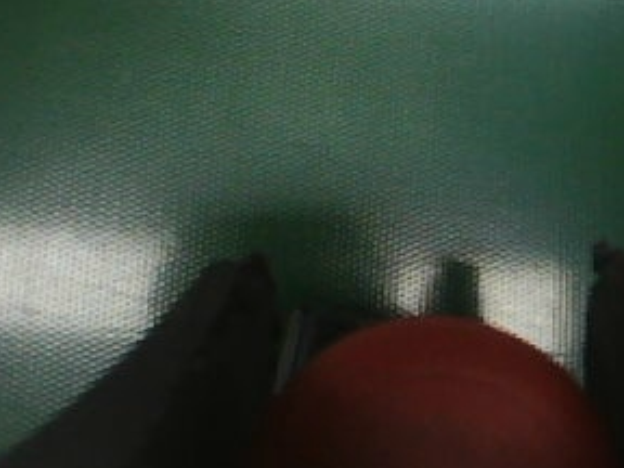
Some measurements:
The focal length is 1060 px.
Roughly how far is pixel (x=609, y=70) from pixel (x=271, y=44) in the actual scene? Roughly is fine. 6 centimetres
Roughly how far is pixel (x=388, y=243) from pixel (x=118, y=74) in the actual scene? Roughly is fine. 5 centimetres
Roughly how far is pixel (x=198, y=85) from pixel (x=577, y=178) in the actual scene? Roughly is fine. 7 centimetres
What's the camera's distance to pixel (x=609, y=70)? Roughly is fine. 19 centimetres
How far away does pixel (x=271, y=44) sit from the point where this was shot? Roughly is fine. 19 centimetres
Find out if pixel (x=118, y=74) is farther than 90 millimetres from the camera Yes
